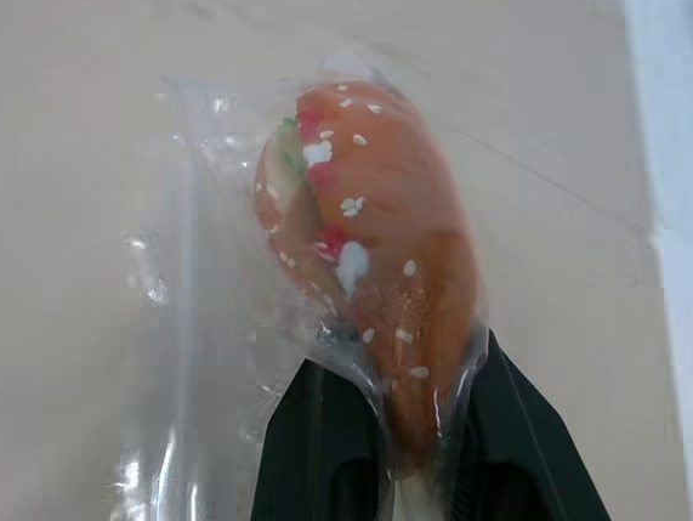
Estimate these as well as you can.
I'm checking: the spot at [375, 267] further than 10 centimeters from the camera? no
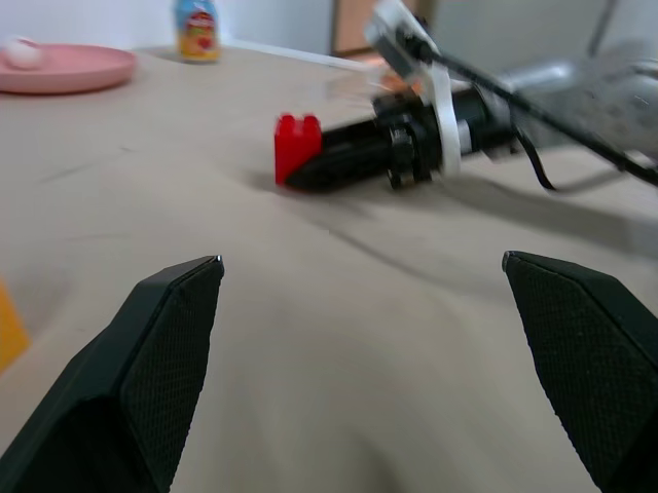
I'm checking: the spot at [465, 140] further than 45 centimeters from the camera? no
